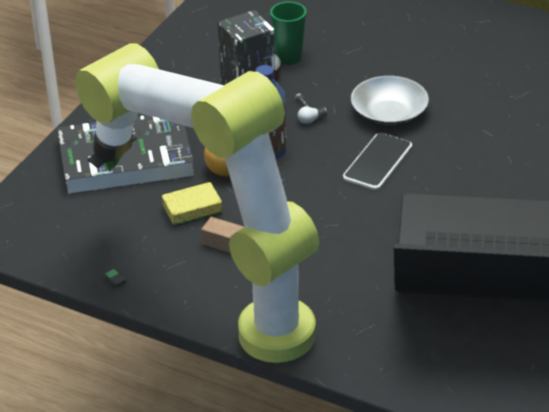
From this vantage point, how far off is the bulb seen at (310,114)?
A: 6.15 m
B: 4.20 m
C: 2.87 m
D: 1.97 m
C
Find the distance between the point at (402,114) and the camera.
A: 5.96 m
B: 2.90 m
B
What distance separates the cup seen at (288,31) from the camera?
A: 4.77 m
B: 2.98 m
B
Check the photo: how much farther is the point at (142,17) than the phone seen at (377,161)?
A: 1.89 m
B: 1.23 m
A
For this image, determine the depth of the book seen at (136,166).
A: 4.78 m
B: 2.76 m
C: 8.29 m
B
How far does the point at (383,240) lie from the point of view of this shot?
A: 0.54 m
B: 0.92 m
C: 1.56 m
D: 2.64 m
D
